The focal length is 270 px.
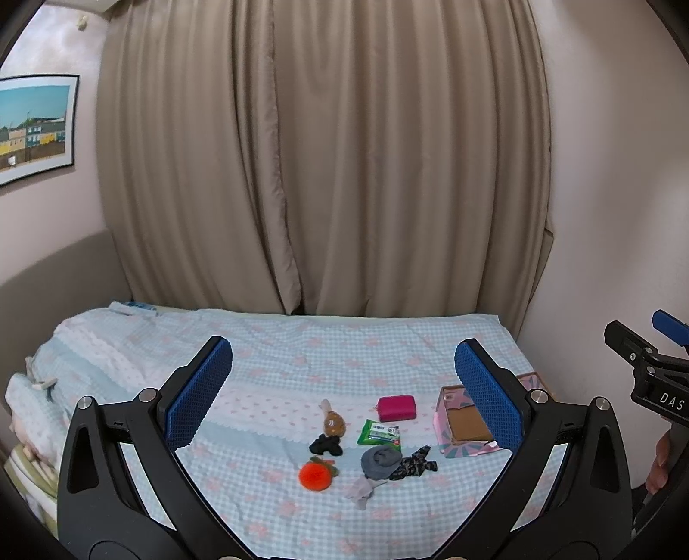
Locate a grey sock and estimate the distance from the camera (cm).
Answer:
(376,465), 48.3 cm

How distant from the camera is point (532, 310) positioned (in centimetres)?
92.1

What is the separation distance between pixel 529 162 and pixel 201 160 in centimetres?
119.4

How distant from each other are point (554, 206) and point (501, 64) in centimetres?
57.4

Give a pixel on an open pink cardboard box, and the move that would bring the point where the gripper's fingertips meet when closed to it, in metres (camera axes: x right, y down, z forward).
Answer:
(463, 427), offset (0.318, 0.395, 0.431)

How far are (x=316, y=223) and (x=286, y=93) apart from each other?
1.616 ft

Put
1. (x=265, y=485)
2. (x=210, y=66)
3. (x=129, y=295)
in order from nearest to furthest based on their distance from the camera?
1. (x=265, y=485)
2. (x=210, y=66)
3. (x=129, y=295)

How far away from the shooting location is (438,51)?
648 mm

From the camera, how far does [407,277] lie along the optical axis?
3.359 feet

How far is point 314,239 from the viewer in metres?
0.97

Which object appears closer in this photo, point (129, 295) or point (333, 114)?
point (333, 114)

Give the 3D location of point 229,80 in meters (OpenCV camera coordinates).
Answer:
(-0.397, -0.646, 0.687)

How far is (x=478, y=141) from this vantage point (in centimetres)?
77.5

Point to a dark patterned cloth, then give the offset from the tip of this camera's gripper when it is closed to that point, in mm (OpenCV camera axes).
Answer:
(412, 464), offset (166, 444, 366)

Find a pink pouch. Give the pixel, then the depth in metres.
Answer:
(396, 408), 0.665 metres

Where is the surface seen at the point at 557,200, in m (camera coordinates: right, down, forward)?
(0.793, -0.250, 0.732)

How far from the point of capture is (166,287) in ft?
3.35

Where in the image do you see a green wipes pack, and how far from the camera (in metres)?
[379,433], 0.590 metres

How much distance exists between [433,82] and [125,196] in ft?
4.25

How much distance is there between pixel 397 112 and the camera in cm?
76.0

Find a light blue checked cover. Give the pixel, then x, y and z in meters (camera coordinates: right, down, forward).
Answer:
[302, 353], at (-0.156, 0.318, 0.929)

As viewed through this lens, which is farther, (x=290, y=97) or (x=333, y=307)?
(x=333, y=307)

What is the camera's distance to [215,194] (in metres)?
0.84
